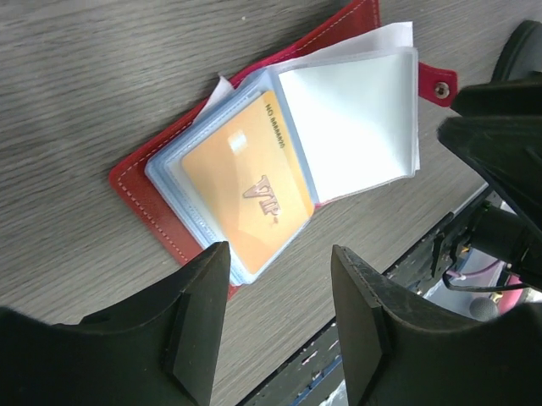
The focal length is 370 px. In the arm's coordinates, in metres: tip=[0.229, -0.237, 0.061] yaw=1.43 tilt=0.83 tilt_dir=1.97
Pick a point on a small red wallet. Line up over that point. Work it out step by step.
Small red wallet: pixel (356, 20)
Spot straight below the gripper: (224, 216)
Gap right in the picture ≈ 0.087 m
Gap up in the picture ≈ 0.082 m
Picture right, in the arm's axes = (cos(yaw), sin(yaw)) = (cos(1.43), sin(1.43)) = (0.140, 0.990)
Picture up, in the arm's axes = (-sin(yaw), cos(yaw)) = (-0.990, 0.140)
Move = gap right × picture right + gap up × picture up = 0.087 × (0.140, 0.990) + 0.082 × (-0.990, 0.140) = (-0.069, 0.098) m
Target = tip + move = (0.229, -0.237) + (-0.069, 0.098) = (0.160, -0.139) m
Length of the move = √((-0.069)² + 0.098²) = 0.120 m
Already lined up (within 0.02 m)? 0.120 ≥ 0.02, so no
